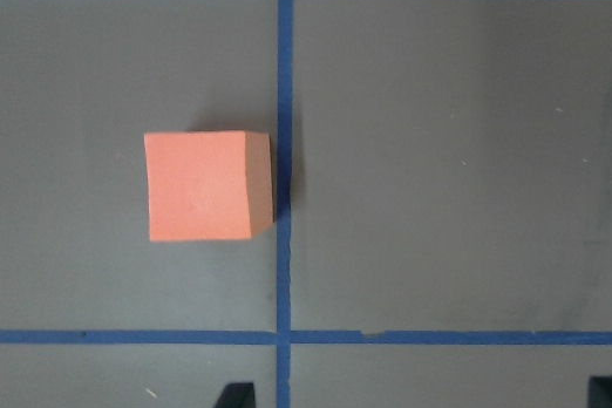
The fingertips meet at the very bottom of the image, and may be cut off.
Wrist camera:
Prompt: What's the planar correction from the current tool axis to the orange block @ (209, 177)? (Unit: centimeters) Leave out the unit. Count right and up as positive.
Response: (-10.8, 5.0)

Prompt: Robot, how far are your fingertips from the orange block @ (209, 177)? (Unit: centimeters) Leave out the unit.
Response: 19.7

